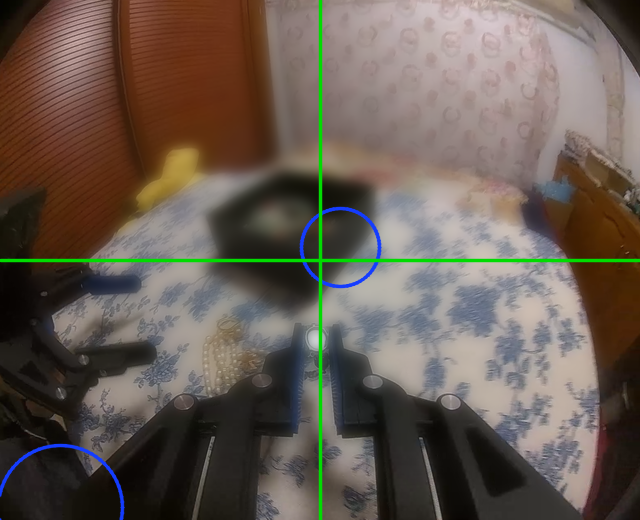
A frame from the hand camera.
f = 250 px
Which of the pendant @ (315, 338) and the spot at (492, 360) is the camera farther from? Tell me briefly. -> The spot at (492, 360).
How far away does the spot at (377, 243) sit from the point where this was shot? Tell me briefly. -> 0.272 meters from the camera.
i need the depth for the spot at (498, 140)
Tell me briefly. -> Its depth is about 1.427 meters.
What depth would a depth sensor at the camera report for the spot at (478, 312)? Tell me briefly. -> 0.188 meters, roughly.
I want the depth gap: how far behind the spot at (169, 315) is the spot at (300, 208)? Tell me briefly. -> It's 0.096 meters deeper.
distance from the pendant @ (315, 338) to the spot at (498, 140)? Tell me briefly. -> Somewhere around 2.135 meters.
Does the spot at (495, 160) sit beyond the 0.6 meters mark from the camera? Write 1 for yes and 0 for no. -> 1
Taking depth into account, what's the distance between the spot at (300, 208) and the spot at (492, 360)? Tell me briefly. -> Approximately 0.259 meters.
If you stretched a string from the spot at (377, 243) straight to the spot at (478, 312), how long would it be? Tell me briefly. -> Roughly 0.131 meters in a straight line.
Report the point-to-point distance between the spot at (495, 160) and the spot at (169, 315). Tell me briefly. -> The distance is about 2.196 meters.
